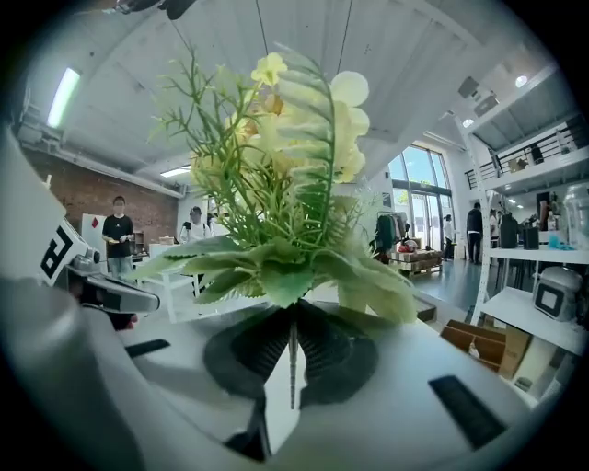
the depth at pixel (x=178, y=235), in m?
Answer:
3.824 meters
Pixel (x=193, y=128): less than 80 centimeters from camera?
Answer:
no
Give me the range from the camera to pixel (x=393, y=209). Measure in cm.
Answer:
354.4 centimeters
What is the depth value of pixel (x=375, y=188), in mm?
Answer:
3593 millimeters
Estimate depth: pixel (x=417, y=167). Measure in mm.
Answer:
3729 millimeters
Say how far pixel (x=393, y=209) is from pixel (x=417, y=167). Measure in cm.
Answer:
223.4 centimeters
